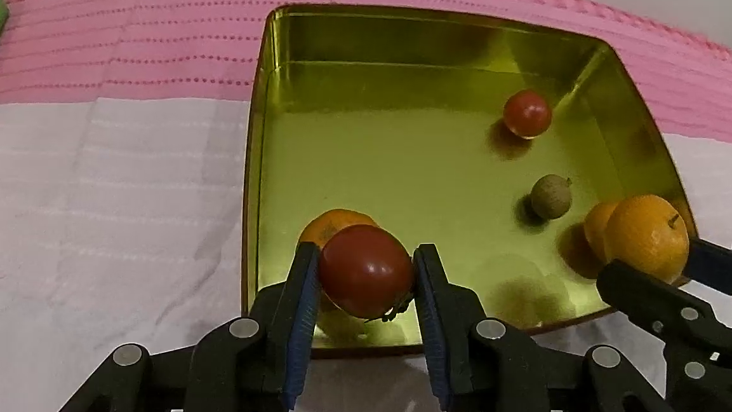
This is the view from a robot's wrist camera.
> Give your best guess for how wide the red fruit @ [364, 271] is.
approx. 2.7 cm
